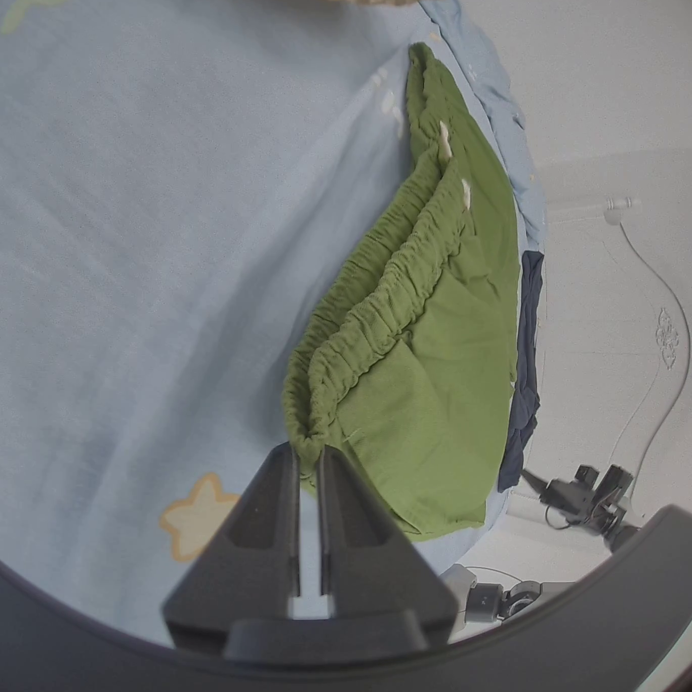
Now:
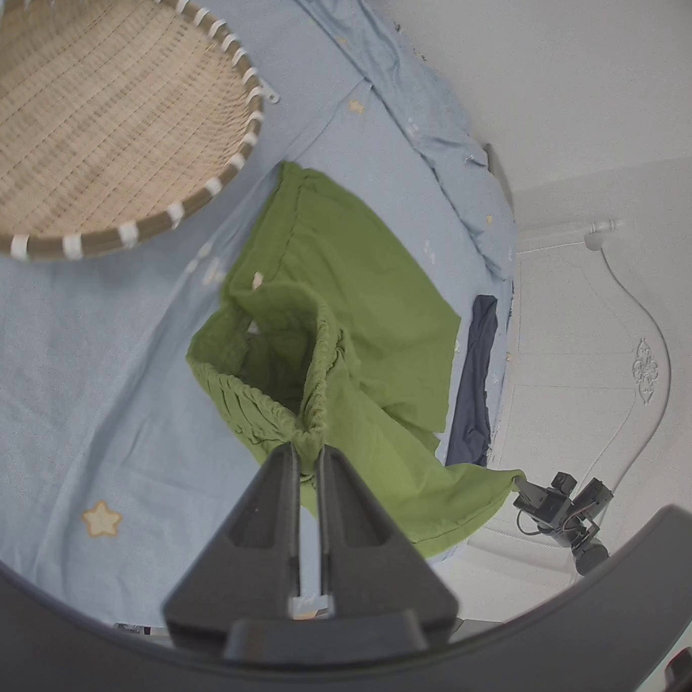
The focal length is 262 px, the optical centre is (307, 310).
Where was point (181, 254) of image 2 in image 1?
[353, 71]
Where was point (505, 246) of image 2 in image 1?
[540, 209]
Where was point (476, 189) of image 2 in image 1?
[521, 146]
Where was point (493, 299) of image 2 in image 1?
[539, 256]
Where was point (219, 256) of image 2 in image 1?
[393, 91]
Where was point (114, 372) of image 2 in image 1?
[271, 176]
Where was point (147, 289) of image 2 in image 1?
[320, 84]
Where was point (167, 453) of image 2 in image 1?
hidden
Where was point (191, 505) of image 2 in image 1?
hidden
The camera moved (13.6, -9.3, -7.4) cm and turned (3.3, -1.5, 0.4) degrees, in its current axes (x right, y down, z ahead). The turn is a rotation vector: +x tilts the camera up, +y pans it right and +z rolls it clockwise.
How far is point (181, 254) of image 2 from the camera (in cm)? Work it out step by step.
In image 1: (353, 71)
Lens distortion: too large to triangulate
Depth ≈ 20.6 cm
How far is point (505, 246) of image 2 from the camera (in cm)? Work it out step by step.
In image 1: (540, 209)
Lens distortion: too large to triangulate
Depth ≈ 73.8 cm
